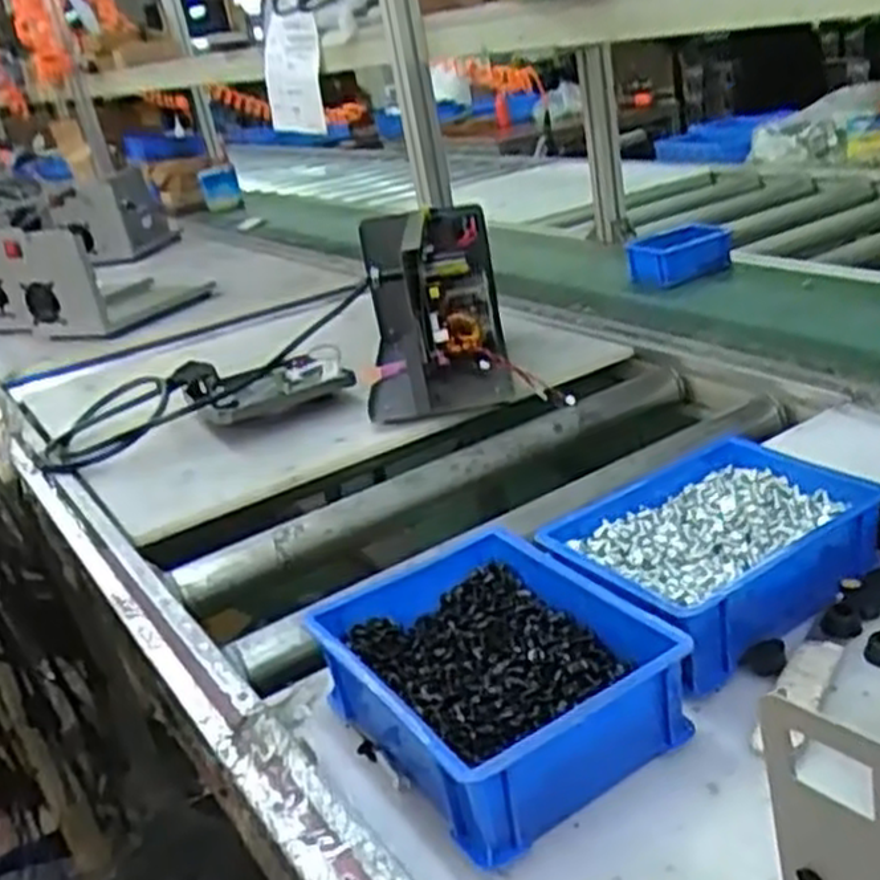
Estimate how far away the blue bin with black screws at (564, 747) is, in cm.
54.8
